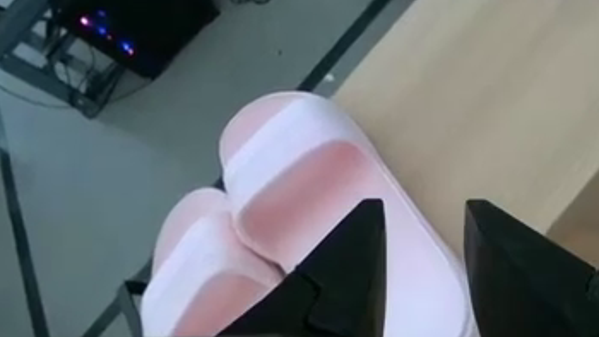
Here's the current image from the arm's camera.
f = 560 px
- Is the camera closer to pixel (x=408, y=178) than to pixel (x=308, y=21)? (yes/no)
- yes
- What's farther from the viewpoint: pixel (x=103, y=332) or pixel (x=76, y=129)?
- pixel (x=76, y=129)
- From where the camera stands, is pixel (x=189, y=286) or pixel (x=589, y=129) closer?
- pixel (x=589, y=129)
